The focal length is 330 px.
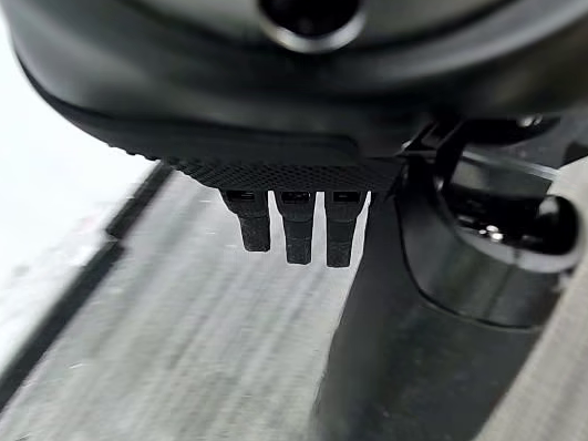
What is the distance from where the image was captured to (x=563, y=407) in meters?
0.430

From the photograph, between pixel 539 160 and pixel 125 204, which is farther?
pixel 125 204

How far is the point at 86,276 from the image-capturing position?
0.514m

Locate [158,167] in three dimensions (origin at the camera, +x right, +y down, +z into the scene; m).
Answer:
(-0.202, -0.078, 0.538)

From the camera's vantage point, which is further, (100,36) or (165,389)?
(165,389)

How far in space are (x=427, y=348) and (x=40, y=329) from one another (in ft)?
1.893

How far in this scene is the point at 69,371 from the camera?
527mm

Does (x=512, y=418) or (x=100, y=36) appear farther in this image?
(x=512, y=418)

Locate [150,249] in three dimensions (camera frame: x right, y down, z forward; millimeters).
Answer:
(-230, 48, 563)

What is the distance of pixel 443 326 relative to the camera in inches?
2.74

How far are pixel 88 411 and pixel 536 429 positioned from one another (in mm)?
662

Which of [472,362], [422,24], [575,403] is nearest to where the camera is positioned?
[422,24]

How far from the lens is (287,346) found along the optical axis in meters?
0.505

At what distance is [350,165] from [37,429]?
2.223 feet

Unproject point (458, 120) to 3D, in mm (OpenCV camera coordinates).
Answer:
(25, -15, 49)

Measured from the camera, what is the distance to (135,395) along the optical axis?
51.0cm

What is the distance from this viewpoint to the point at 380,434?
0.092 meters

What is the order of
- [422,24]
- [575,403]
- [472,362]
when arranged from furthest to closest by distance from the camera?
[575,403] → [472,362] → [422,24]

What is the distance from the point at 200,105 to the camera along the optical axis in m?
0.048

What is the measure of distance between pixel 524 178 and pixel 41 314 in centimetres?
58.6

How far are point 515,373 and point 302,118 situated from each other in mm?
78

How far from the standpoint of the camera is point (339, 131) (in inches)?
1.96

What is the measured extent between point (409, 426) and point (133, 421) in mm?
550
